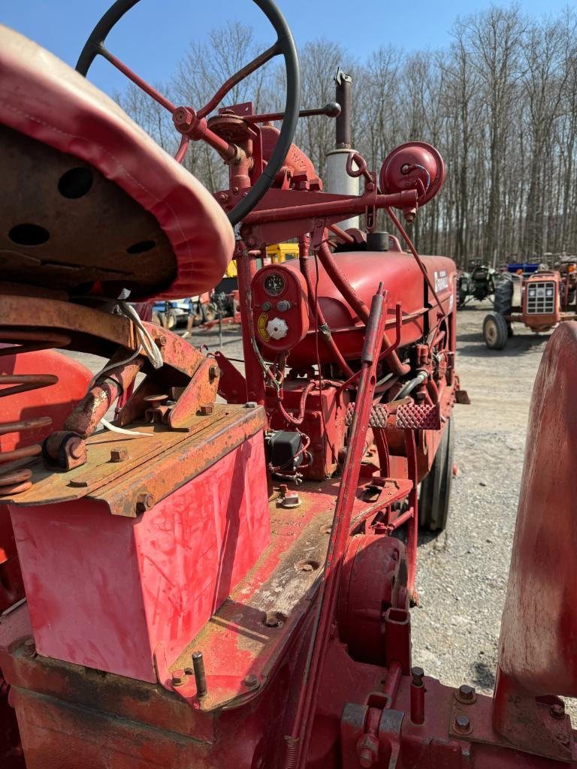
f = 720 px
Along the camera's viewing axis, the throttle lever @ (303, 113) is 1.5 meters out.
